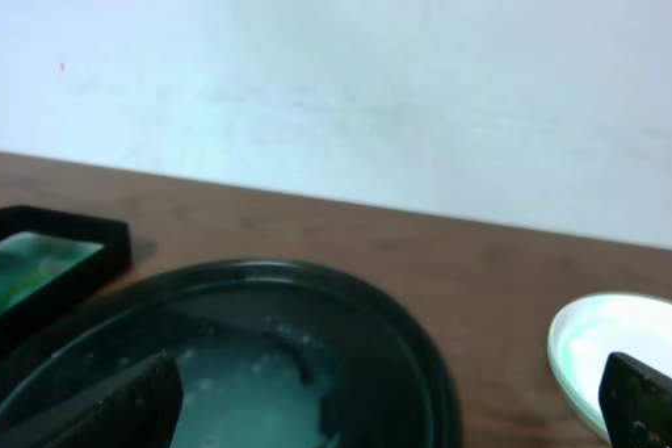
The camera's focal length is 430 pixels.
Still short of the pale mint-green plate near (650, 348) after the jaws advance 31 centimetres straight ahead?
no
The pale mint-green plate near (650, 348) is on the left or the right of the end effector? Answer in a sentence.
To reach the pale mint-green plate near (650, 348), the hand has to go right.
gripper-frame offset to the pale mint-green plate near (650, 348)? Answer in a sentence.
The fingertips will meet the pale mint-green plate near (650, 348) after a gripper-frame move of 24.5 centimetres to the right, 18.7 centimetres down and 24.2 centimetres forward.
